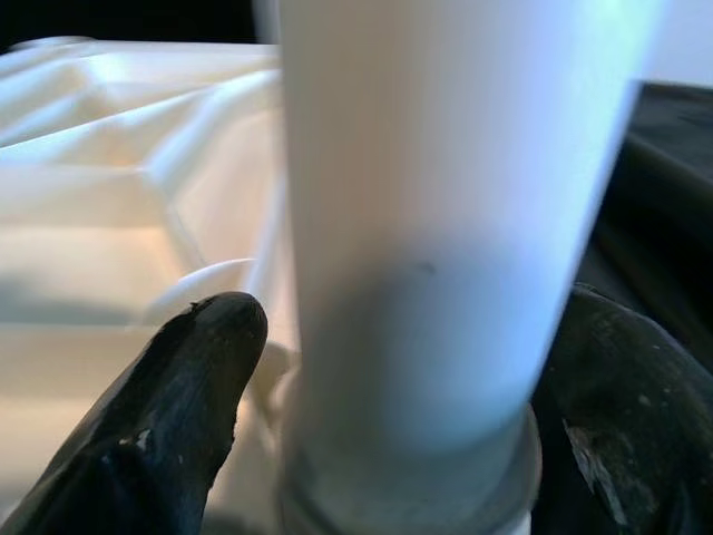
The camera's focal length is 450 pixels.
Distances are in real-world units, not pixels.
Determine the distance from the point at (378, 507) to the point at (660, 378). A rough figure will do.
49 mm
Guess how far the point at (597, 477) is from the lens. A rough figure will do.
64 mm
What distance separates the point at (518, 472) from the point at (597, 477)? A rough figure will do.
13 mm
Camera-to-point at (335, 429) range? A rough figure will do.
72 mm
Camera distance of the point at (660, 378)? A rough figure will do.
62 mm
